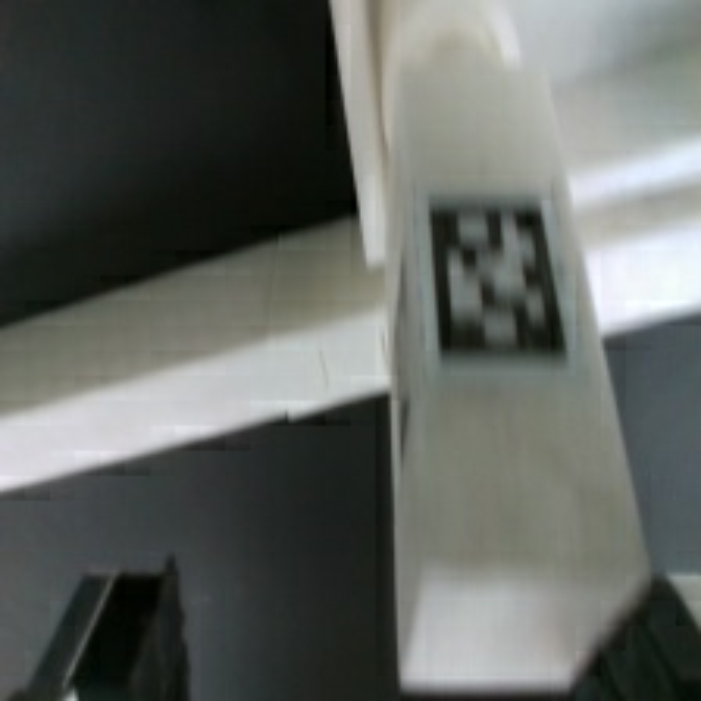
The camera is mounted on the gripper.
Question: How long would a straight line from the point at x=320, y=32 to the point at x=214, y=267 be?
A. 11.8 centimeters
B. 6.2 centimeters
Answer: B

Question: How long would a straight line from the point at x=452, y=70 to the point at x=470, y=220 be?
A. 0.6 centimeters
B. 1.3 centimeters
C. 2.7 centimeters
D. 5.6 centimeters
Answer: C

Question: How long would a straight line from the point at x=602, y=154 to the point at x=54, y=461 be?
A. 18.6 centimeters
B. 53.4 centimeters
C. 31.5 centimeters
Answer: A

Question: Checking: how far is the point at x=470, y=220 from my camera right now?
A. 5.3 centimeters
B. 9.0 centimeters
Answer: B

